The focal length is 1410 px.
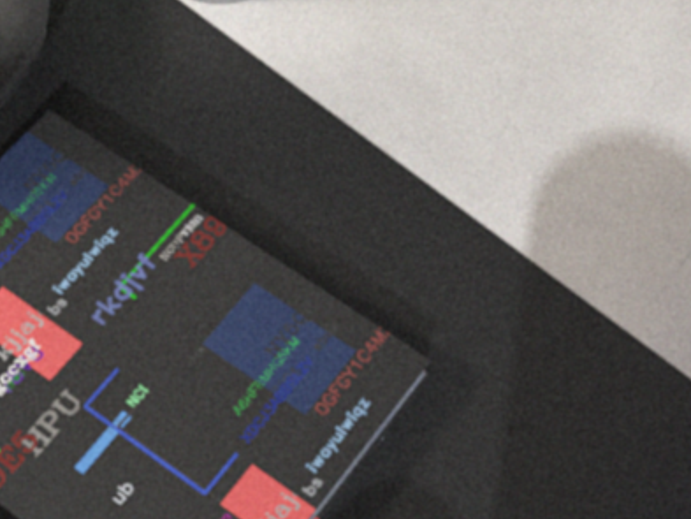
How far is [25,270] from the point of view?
53.7cm

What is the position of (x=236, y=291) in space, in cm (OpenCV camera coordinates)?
(-4.0, 1.2, 52.4)

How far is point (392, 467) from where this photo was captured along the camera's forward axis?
0.50m

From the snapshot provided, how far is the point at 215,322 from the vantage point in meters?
0.52

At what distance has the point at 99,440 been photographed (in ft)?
1.65

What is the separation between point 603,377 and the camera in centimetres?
50.9

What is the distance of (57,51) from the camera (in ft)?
1.96

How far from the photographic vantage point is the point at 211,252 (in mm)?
532

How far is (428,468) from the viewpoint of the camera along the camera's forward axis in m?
0.50

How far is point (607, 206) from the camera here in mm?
540
